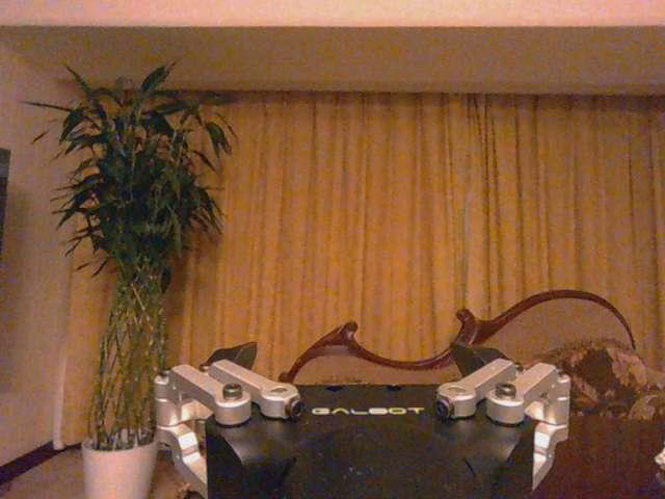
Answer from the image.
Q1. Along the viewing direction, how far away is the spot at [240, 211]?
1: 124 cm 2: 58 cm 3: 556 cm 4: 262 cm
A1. 4

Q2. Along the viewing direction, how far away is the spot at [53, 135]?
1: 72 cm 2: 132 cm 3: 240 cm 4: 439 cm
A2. 3

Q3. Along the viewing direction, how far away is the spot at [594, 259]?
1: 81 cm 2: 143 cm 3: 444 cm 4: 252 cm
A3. 4

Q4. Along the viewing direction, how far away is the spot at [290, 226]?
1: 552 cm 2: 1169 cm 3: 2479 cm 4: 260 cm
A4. 4

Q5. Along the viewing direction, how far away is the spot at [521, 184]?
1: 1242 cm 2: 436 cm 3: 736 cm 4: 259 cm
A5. 4

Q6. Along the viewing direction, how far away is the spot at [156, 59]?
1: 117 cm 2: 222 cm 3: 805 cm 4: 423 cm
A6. 2

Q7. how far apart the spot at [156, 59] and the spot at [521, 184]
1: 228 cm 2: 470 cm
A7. 1

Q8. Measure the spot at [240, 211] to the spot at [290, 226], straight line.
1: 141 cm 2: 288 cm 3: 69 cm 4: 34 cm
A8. 4

